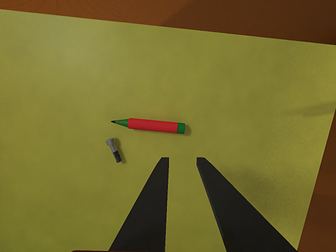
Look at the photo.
> Tell me how far into the scene point [319, 128] sits, measured from the camera. I need it in cm. Answer in a sentence.
Looking through the camera, point [319, 128] is about 25.4 centimeters away.
> Tell me how far into the scene the bolt at pixel [114, 149] sits, measured from the camera. I need it in cm. Answer in a sentence.
Looking through the camera, the bolt at pixel [114, 149] is about 25.5 centimeters away.
> Tell me how far into the scene the marker at pixel [152, 125] sits, measured from the camera. I need it in cm. Answer in a sentence.
Looking through the camera, the marker at pixel [152, 125] is about 24.2 centimeters away.
> Tell me how far into the scene point [265, 75] sits, measured from the camera. I need it in cm. Answer in a sentence.
Looking through the camera, point [265, 75] is about 24.4 centimeters away.
> Tell me how far into the scene point [63, 168] sits, measured from the camera. I need it in cm. Answer in a sentence.
Looking through the camera, point [63, 168] is about 27.6 centimeters away.
